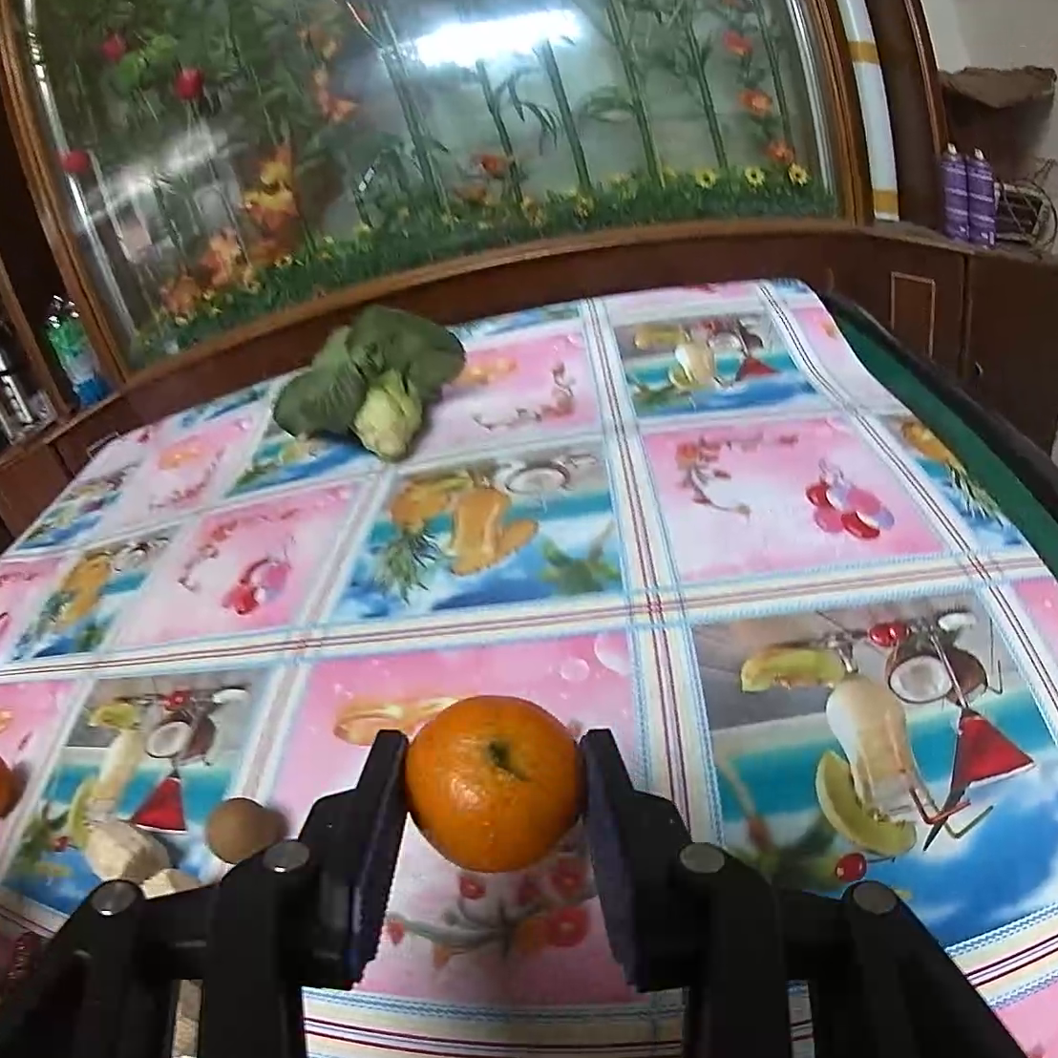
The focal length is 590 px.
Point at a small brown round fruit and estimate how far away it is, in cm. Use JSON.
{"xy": [239, 827], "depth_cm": 16.1}
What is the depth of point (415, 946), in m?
0.141
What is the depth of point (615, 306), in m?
0.424
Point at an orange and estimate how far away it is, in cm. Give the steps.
Position in the image: (494, 771)
Edges: (407, 784), (581, 784)
Size in the image = 581 - 407 = 174 px
Real size: about 3.3 cm
Distance from the camera = focal length * real size / size in the image = 590 * 3.3 / 174 = 11.2 cm
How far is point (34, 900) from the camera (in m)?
0.167
